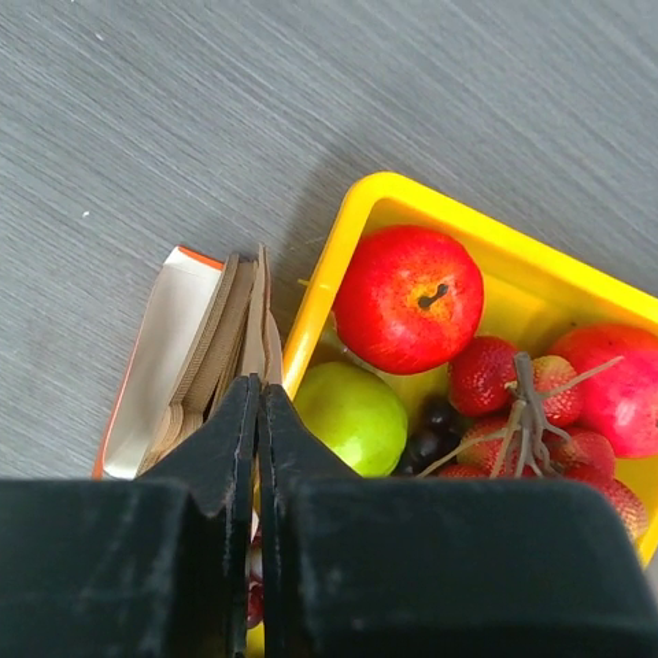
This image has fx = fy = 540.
Q: How much is the width of the red apple seen at (x=409, y=302)? Measure in cm. A rough figure will do.
A: roughly 7cm
Q: Could you check which is nearer to the camera, the green fruit seen at (x=344, y=403) or the yellow tray seen at (x=533, y=311)?
A: the green fruit
Q: how far is the red apple seen at (x=409, y=302) from the yellow tray seen at (x=533, y=311) in real life
Measure in cm. A rough figure will do.
A: roughly 13cm
